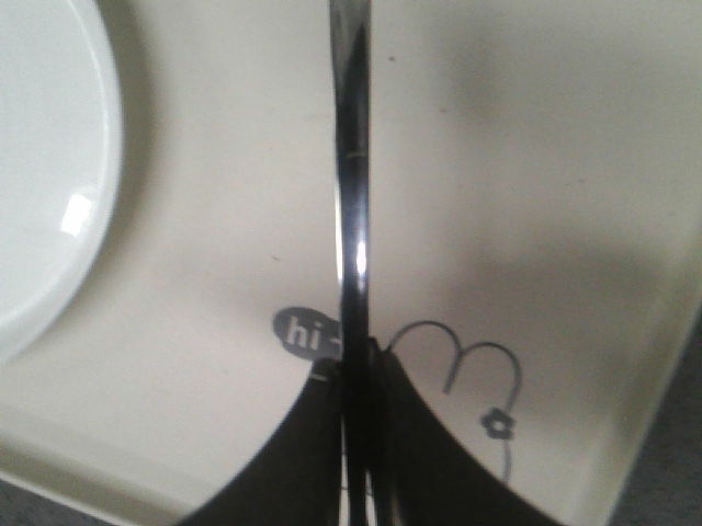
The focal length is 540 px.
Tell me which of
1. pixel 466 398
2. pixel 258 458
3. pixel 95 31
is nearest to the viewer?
pixel 258 458

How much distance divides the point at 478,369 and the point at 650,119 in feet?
0.336

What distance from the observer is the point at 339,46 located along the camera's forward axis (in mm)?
104

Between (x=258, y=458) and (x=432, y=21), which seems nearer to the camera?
(x=258, y=458)

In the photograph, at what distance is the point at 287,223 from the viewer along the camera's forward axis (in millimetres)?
190

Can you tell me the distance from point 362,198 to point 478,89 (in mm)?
98

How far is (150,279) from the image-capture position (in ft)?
0.636

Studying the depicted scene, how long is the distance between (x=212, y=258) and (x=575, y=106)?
135 millimetres

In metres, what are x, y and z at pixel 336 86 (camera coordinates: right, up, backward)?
(-0.002, 0.032, -0.104)

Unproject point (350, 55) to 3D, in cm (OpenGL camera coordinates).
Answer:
(0.1, 3.7, -10.2)

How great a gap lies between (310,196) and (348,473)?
0.377 ft

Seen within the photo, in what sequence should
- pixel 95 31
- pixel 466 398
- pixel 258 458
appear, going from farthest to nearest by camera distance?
pixel 466 398, pixel 95 31, pixel 258 458

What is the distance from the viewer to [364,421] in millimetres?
99

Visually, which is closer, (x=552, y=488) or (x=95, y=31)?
(x=95, y=31)

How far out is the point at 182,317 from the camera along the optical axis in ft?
0.639

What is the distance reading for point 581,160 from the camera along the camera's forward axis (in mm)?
184

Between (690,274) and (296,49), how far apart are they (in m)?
0.153

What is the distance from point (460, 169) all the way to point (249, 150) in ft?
0.240

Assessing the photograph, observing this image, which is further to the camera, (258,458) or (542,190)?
(542,190)

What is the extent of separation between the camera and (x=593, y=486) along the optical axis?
0.189 meters

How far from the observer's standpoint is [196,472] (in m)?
0.201

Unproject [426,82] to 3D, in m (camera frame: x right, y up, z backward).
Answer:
(0.027, 0.057, -0.183)

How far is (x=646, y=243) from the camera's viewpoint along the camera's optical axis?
0.186m
